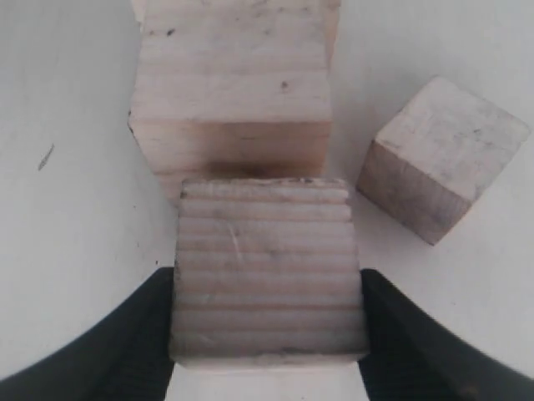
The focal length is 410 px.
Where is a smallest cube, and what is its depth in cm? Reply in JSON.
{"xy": [441, 158], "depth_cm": 13.4}
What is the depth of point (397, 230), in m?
0.163
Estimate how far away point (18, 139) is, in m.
0.193
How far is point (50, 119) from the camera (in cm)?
19.8
